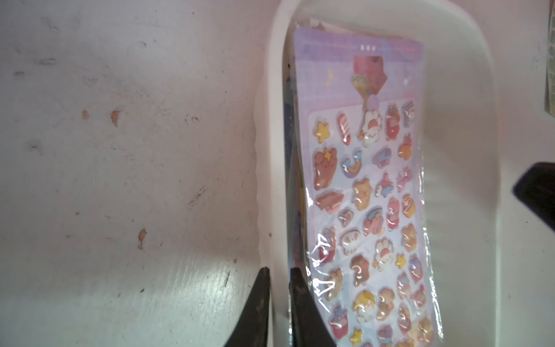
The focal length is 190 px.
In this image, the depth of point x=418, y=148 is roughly 5.4 inches.
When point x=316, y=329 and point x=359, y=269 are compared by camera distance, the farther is point x=359, y=269.
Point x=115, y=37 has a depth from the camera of 4.1 inches.
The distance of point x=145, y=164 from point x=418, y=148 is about 7.0 inches.
